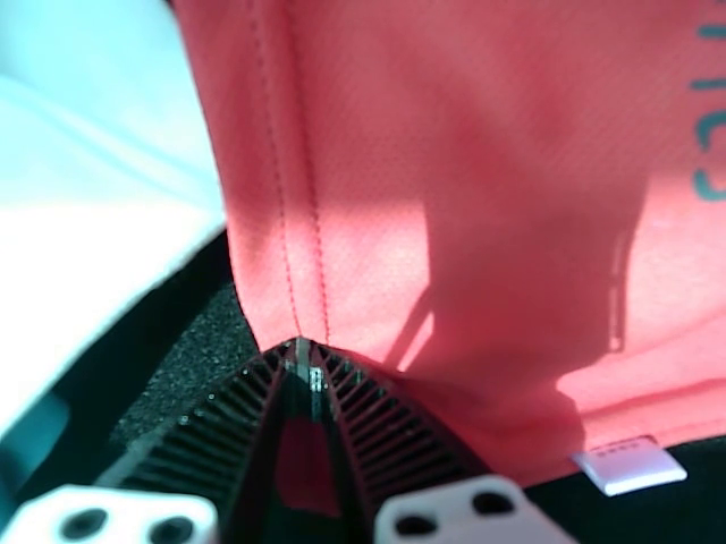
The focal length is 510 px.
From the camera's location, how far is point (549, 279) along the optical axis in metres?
0.11

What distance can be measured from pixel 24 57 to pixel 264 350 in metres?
0.07

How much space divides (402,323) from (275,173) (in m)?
0.04

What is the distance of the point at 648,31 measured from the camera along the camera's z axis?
0.312ft

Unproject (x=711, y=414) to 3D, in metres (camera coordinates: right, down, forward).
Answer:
(0.090, 0.037, 0.128)

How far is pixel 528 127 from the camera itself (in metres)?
0.10

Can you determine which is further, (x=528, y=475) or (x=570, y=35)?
(x=528, y=475)

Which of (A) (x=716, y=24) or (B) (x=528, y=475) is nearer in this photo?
(A) (x=716, y=24)

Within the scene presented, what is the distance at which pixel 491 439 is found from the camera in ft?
0.43

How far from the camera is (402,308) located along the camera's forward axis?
0.11 metres

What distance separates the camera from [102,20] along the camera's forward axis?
3.54 inches

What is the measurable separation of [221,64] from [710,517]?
7.11 inches

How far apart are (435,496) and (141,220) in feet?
0.24

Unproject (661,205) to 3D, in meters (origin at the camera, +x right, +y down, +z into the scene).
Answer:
(0.064, -0.012, 0.106)

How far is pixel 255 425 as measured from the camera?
9.5 centimetres

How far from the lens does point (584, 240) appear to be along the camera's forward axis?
0.357 feet

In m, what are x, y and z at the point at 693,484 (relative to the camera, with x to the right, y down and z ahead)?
(0.097, 0.062, 0.145)

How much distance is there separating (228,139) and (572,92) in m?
0.07

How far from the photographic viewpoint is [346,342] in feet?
0.39

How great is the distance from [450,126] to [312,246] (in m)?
0.04
